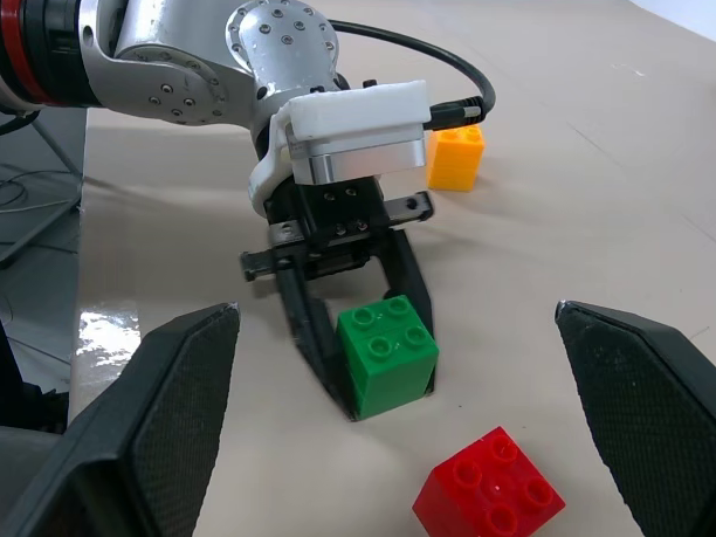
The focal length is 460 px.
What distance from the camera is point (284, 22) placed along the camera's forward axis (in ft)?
0.678

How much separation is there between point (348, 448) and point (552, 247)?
17.7 cm

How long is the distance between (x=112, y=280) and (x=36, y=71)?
3.95 inches

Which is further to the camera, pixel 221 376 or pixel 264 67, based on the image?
pixel 264 67

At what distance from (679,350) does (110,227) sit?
26.7 cm

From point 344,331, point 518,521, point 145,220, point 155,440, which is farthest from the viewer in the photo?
point 145,220

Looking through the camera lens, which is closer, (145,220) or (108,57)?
(108,57)

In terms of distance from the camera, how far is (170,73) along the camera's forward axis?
0.656ft

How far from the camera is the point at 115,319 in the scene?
214mm

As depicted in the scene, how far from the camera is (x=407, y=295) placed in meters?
0.211

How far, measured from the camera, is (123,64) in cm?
19.7

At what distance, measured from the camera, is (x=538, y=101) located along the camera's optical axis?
434 millimetres

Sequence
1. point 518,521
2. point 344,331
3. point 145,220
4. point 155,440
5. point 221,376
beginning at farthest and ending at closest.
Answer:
point 145,220 > point 344,331 > point 518,521 > point 221,376 > point 155,440

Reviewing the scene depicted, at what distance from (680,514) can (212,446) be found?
73 millimetres

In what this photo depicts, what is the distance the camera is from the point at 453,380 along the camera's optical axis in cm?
20.3

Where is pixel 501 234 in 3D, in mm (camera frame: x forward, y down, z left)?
(283, -21, -87)

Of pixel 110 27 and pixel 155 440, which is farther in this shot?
pixel 110 27

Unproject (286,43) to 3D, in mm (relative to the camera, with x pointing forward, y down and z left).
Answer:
(205, -100, 32)

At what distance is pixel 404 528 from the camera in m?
0.159

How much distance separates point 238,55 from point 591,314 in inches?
7.14

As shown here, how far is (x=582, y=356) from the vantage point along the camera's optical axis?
9.1 centimetres

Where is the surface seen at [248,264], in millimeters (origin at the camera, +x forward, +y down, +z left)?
(206, -1, 48)

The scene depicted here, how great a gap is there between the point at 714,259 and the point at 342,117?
0.270m
